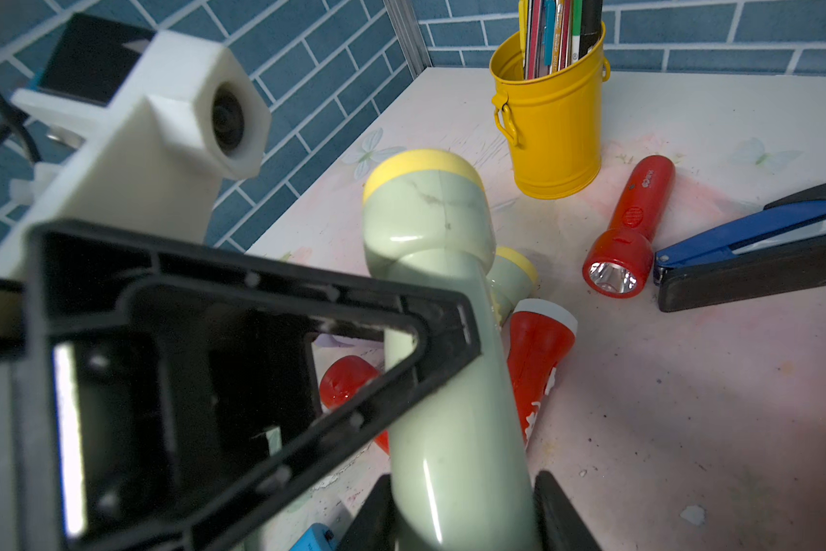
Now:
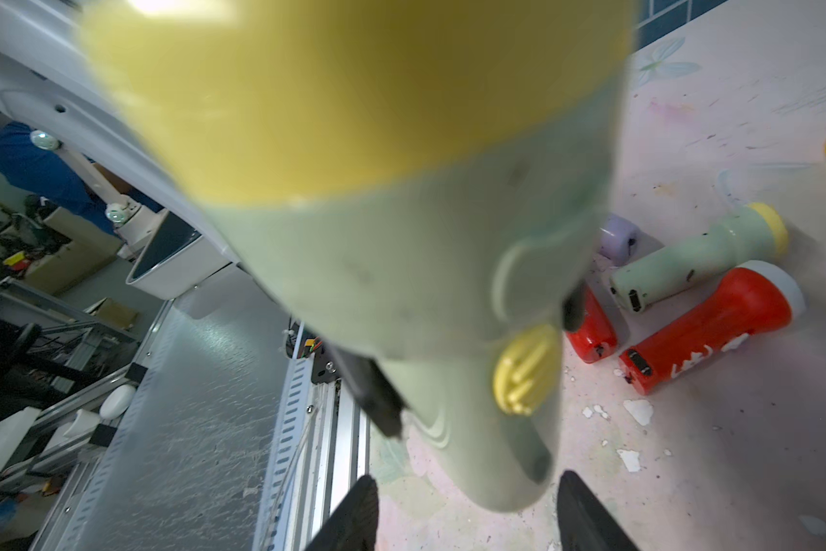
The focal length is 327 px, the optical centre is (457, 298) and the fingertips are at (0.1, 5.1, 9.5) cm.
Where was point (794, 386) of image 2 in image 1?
[607, 388]
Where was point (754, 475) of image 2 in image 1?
[633, 499]
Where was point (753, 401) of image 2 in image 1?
[592, 422]
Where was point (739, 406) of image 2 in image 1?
[586, 436]
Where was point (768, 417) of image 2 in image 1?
[609, 431]
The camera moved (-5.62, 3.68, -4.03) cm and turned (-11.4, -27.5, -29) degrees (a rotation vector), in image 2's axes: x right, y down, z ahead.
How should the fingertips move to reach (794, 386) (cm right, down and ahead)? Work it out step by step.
Match in image 1: (607, 388)
Lens distortion: small
Corrected for the turn = (607, 388) rotated by (11.4, 27.5, 29) degrees = (763, 469)
Shift in y = 469 - 386 = 83 px
Pixels from centre = 469 - 298 = 171 px
Depth = (focal length * move down - pixels from centre * move ahead) / shift = (327 * 3.68 - 171 * (-4.03)) / 83 = (1203.36 - (-689.13)) / 83 = 1892.49 / 83 = 22.8 cm
Right of the camera ~ 23.6 cm
Down from the camera ~ 5.7 cm
Offset = (right, down, depth) - fingertips = (23.6, 5.7, 22.8) - (0.1, 5.1, 9.5) = (23.5, 0.6, 13.3) cm
Is that point where the fingertips would close? no
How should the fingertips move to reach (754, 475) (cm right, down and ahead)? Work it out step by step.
Match in image 1: (633, 499)
Lens distortion: small
Corrected for the turn = (633, 499) rotated by (11.4, 27.5, 29) degrees = (706, 583)
Shift in y = 583 - 475 = 108 px
Pixels from centre = 583 - 298 = 285 px
Depth = (focal length * move down - pixels from centre * move ahead) / shift = (327 * 3.68 - 285 * (-4.03)) / 108 = (1203.36 - (-1148.55)) / 108 = 2351.91 / 108 = 21.8 cm
Right of the camera ~ 19.8 cm
Down from the camera ~ 10.9 cm
Offset = (right, down, depth) - fingertips = (19.8, 10.9, 21.8) - (0.1, 5.1, 9.5) = (19.7, 5.8, 12.3) cm
Is that point where the fingertips would close? no
